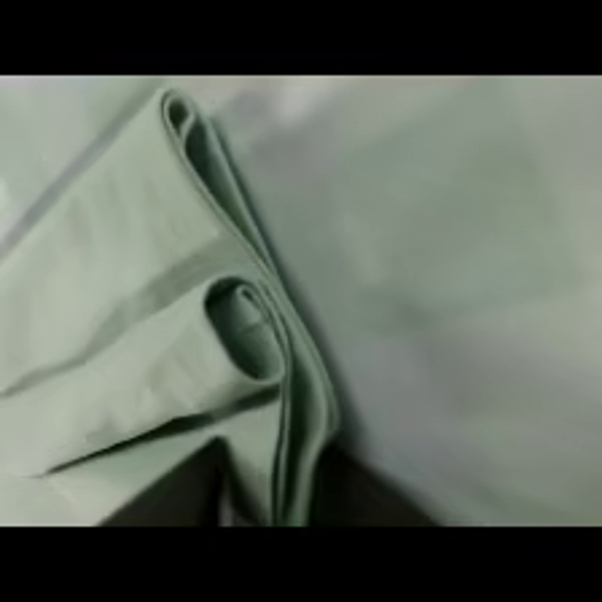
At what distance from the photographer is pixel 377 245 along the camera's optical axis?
140mm

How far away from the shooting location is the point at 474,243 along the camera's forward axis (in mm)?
124

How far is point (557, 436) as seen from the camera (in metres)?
0.130

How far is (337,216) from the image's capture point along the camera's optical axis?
0.474ft

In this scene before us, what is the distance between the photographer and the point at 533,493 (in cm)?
13.9

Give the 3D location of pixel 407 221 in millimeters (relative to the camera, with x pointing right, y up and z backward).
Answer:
(31, 24, -133)

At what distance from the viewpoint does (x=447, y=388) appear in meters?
0.143

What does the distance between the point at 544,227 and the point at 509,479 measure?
0.060 metres

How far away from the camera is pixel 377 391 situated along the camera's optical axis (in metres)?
0.158

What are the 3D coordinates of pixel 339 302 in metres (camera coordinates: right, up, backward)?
(0.020, 0.008, -0.153)

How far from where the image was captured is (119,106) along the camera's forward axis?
0.594 ft

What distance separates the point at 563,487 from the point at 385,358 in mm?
48

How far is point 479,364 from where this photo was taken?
5.32 inches

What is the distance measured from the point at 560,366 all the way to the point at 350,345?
49 mm

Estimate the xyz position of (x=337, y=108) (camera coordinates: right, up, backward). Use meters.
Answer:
(0.016, 0.049, -0.133)

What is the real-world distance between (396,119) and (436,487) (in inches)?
3.49

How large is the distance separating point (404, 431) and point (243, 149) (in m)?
0.084

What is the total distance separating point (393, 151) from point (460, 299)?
3.4 centimetres
